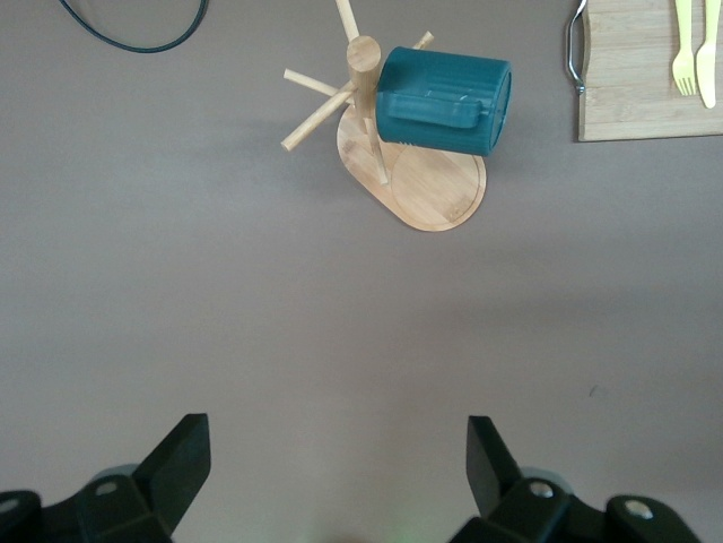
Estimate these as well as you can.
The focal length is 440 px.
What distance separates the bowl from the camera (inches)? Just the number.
Not found.
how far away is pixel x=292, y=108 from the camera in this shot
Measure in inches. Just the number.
23.1
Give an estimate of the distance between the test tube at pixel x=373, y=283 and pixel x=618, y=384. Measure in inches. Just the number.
Not found.
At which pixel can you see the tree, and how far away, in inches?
x=435, y=196, 23.4 inches
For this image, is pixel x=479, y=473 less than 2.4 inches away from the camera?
No.
